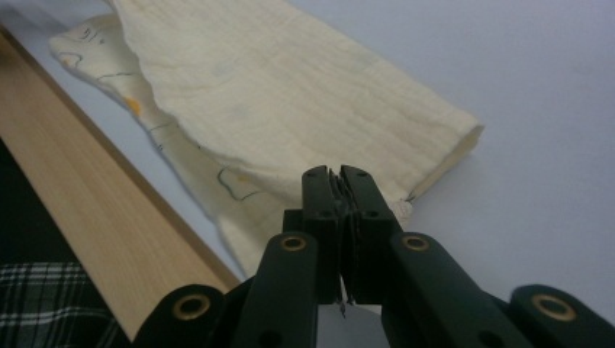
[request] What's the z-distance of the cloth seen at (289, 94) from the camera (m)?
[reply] 0.202 m
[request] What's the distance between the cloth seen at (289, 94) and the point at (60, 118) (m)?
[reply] 0.170 m
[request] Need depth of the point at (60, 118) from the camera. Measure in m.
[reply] 0.227 m
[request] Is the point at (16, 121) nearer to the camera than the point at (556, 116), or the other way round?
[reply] the point at (556, 116)
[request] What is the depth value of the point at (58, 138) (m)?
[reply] 0.217 m
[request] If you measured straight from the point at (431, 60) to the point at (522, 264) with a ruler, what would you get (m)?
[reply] 0.145 m
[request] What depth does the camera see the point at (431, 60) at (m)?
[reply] 0.220 m
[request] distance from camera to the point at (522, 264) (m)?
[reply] 0.139 m
